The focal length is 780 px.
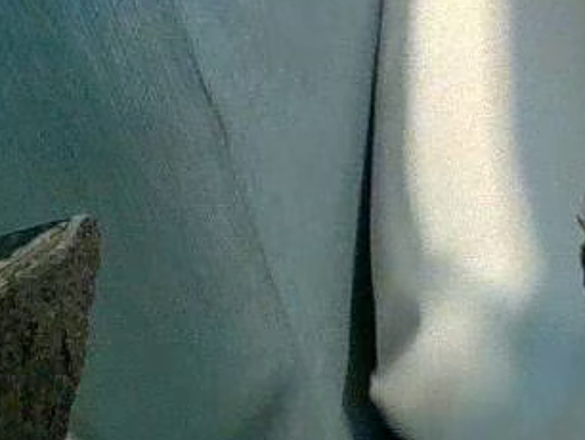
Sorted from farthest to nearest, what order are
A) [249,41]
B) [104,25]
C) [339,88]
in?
1. [339,88]
2. [249,41]
3. [104,25]

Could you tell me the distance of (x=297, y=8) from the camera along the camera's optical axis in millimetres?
202

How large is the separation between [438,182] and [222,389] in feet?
0.342

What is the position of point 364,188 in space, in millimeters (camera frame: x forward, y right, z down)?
(284, 26, -12)

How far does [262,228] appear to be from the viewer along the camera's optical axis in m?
0.190

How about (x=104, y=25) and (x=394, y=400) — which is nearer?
(x=104, y=25)

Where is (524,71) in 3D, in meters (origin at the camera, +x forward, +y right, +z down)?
(0.278, 0.083, -0.053)

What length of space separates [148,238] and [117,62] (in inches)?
1.71

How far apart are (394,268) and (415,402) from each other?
4.5 centimetres

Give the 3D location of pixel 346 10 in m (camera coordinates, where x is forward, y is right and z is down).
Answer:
(0.251, 0.018, -0.068)

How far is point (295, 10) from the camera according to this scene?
0.200 metres

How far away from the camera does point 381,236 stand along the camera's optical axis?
0.268 m

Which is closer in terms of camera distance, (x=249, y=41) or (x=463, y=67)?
(x=249, y=41)

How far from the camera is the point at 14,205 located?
0.156 metres

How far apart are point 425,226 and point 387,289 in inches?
0.97

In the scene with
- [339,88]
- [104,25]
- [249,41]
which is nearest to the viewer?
[104,25]

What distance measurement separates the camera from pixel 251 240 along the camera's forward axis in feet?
0.610

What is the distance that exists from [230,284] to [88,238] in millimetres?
83

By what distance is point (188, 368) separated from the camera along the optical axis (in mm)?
202

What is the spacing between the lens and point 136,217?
0.519ft

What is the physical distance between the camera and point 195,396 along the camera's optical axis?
0.705 ft

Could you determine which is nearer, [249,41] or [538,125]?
[249,41]

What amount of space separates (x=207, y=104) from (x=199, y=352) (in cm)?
7.2
